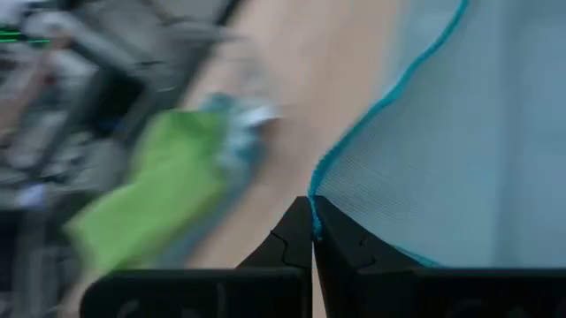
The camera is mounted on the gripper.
Which is more close to camera, the point at column 264, row 119 or the point at column 406, row 87?
=> point at column 406, row 87
How far is the point at column 185, row 213 from me, looking through this camera, in centimetres?
=> 26.8
Could you estimate how far the point at column 298, row 95 is from the camera, in centimetres?
=> 30.4
I'm trying to figure out how much farther back the point at column 154, row 189 is than the point at column 508, row 216. Any idea, in centimetres?
=> 12.2
